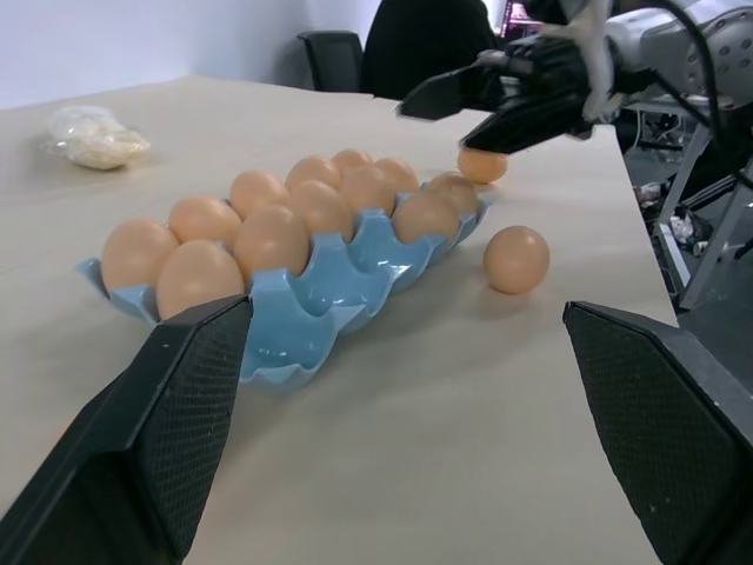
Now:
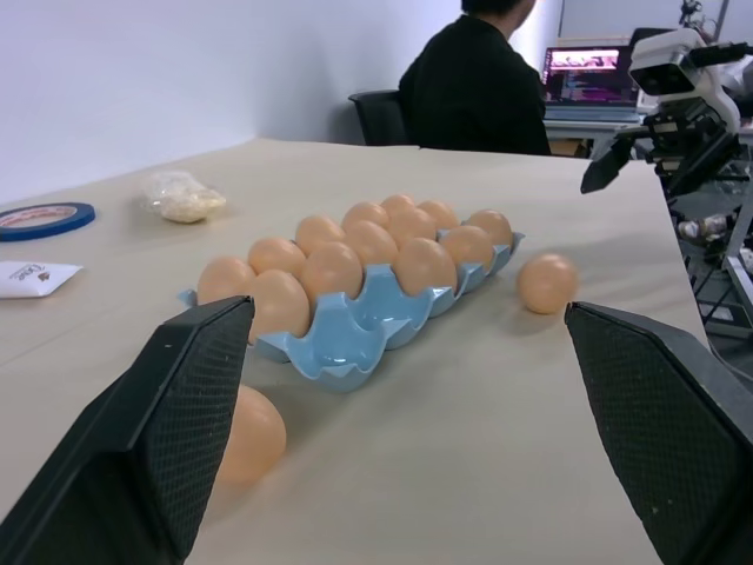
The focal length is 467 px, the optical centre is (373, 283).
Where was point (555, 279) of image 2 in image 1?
[527, 257]
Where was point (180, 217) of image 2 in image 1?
[92, 162]
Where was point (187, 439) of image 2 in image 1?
on the gripper
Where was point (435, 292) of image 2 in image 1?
[395, 270]
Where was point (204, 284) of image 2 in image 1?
[110, 253]
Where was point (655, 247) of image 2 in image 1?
[619, 220]
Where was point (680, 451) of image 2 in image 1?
on the gripper
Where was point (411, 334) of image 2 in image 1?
[366, 321]
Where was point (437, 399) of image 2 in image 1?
[395, 401]
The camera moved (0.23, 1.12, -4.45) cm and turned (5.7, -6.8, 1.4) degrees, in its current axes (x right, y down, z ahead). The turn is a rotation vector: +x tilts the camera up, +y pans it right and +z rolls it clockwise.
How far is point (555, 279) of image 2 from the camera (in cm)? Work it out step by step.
Match in image 1: (527, 257)
Lens distortion: small
Without the rotation = (527, 257) rotated by (-5.7, 6.8, -1.4) degrees = (591, 299)
Disparity in x = 591 - 555 = 36 px
Pixels from centre = 591 - 373 = 218 px
Depth = (focal length * move right - pixels from centre * move ahead) / disparity = (467 * 0.23 - 218 * (-4.45)) / 36 = (107.41 - (-970.1)) / 36 = 1077.51 / 36 = 29.9 cm
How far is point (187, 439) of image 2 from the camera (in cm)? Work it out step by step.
Match in image 1: it moves with the camera, so can't triangulate
Depth: about 6.9 cm
